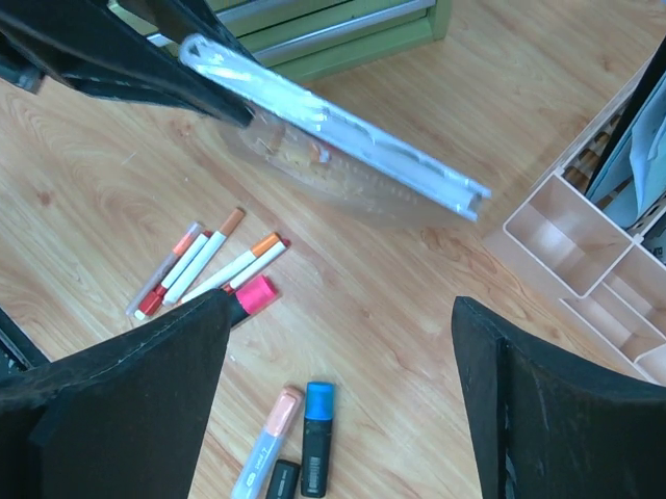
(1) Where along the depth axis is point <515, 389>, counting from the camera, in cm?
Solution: Roughly 8.5 centimetres.
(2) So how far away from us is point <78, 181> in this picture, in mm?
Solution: About 502 millimetres from the camera.
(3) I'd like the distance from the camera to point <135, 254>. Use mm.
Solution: Close to 483 millimetres.
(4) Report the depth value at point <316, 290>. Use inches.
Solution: It's 17.8 inches away.
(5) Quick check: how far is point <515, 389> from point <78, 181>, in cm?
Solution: Roughly 53.3 centimetres.
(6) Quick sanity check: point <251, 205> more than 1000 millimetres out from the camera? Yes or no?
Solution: no
